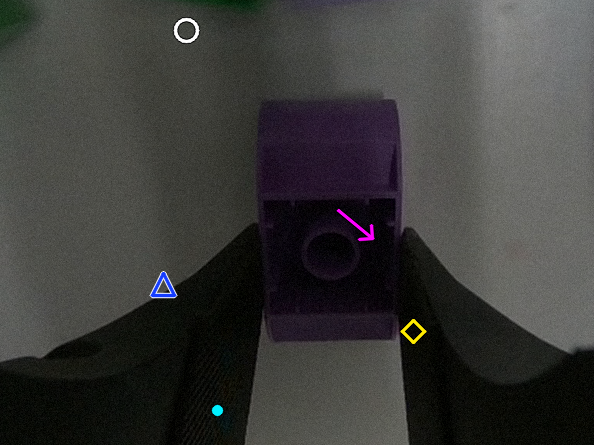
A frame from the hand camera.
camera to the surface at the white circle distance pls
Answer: About 142mm.
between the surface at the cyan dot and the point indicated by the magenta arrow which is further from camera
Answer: The point indicated by the magenta arrow.
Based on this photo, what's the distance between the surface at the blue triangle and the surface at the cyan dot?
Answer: About 77mm.
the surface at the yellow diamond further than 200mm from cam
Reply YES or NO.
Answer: NO.
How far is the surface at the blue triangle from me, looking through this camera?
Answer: About 172mm.
